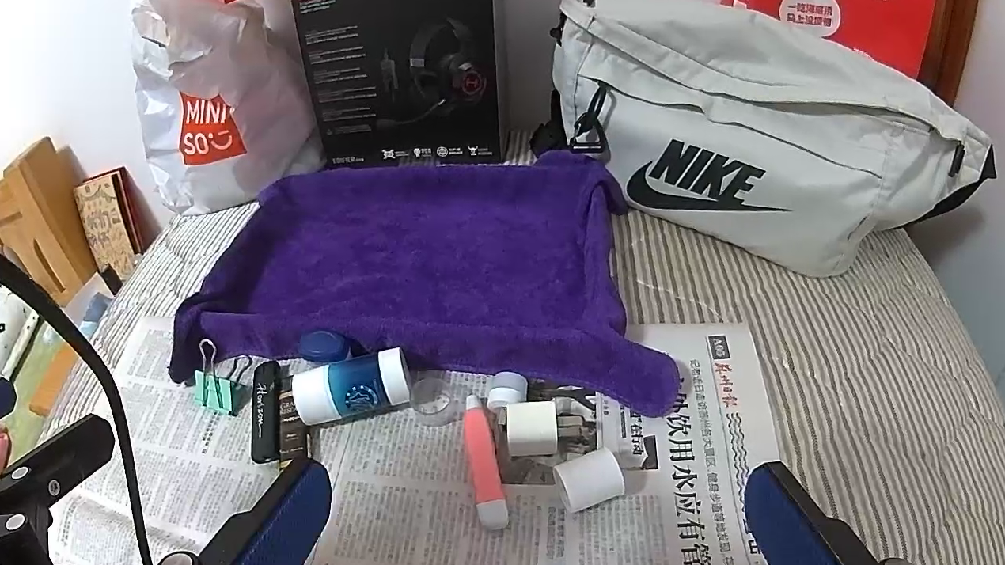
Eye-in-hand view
| the red gift bag @ column 851, row 4 camera distance (millimetres) | 339 |
| the white cap @ column 592, row 479 grip opening (millimetres) | 35 |
